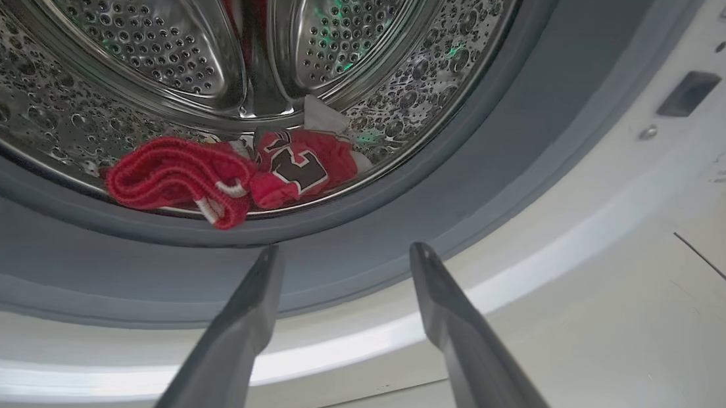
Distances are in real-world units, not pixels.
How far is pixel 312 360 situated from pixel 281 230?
0.10 m

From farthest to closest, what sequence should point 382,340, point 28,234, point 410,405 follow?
point 410,405 > point 382,340 > point 28,234

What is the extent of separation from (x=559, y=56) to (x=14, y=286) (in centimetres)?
25.1

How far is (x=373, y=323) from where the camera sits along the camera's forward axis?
0.23m

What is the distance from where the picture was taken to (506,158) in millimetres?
141

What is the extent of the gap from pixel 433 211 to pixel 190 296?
0.456ft

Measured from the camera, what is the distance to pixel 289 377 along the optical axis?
0.751ft

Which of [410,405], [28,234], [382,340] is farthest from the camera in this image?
[410,405]

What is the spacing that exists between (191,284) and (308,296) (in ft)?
0.23

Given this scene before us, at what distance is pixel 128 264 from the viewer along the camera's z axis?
17.2 centimetres

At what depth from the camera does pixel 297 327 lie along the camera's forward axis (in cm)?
21.0

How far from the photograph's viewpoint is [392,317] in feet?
0.75

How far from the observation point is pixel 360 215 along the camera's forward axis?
0.19m

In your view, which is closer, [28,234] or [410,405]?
[28,234]

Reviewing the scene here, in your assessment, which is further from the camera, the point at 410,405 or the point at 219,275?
the point at 410,405

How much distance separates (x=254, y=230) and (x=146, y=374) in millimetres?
103

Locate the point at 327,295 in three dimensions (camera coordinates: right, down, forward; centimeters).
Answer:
(-1.9, 5.0, 17.2)

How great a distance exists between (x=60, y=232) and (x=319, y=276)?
14.7 centimetres

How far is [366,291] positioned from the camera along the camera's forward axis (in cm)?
17.5

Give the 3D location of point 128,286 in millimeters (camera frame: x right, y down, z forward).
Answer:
(-126, 45, 164)

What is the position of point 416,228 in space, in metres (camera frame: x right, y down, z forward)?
(0.027, 0.013, 0.167)

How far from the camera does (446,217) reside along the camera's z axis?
0.16 meters
